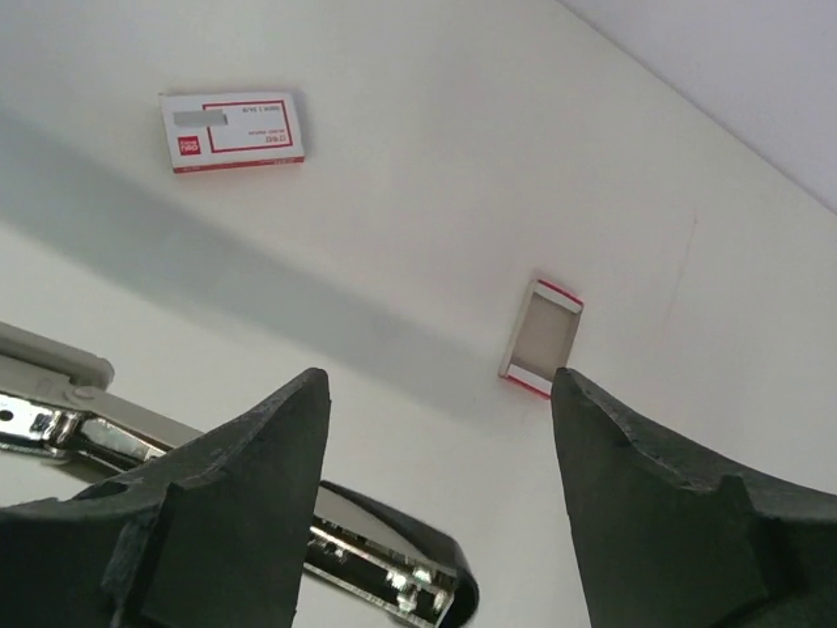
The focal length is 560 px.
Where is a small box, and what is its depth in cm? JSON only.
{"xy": [228, 130], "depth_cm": 29.8}
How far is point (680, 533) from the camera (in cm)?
6.9
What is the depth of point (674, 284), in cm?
41.4
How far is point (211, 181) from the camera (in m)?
0.30
